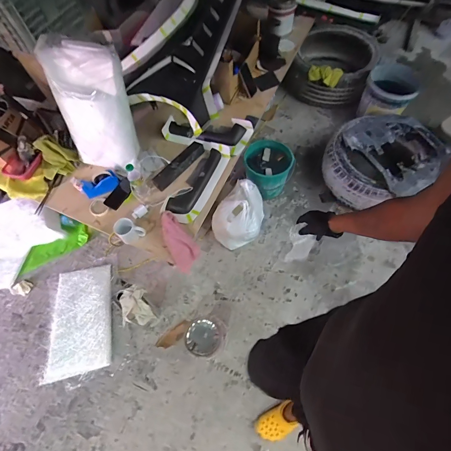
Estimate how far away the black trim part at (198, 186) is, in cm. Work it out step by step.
Opposite edges: (221, 155), (171, 212)
Real size ~ 36.2 cm
Apparent size = sqrt((221 - 171)**2 + (212 - 155)**2) = 76 px
Focal length ~ 290 px
Distance from the camera = focal length * real size / apparent size = 290 * 36.2 / 76 = 138.1 cm
